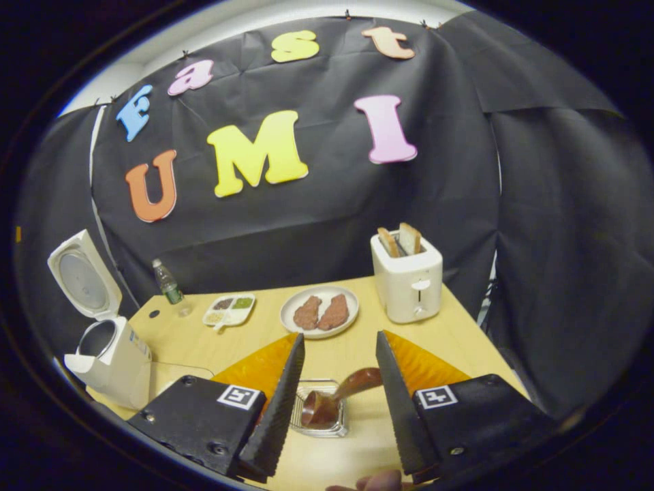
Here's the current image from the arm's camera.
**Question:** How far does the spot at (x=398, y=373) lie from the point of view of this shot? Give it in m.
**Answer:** Approximately 0.084 meters.

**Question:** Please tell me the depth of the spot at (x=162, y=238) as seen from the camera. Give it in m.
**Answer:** Approximately 0.737 meters.

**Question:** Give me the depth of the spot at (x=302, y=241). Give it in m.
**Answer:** Approximately 0.769 meters.

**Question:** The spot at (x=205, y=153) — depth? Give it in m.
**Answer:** Approximately 0.672 meters.

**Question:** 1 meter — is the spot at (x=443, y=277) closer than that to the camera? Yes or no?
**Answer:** Yes.

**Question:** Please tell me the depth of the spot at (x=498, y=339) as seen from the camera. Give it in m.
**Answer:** Approximately 0.720 meters.

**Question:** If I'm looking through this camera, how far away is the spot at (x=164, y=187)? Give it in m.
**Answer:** Approximately 0.682 meters.

